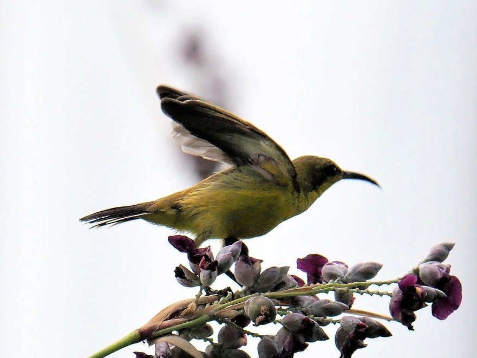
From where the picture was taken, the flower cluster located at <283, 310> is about 223 mm away.
